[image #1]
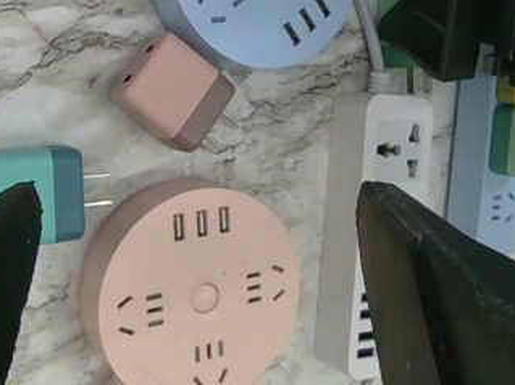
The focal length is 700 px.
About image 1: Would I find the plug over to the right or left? left
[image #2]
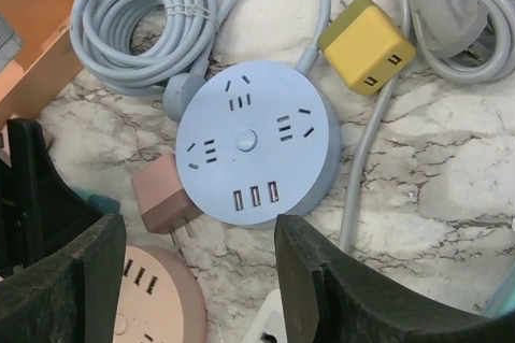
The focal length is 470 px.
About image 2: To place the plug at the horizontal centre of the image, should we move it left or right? left
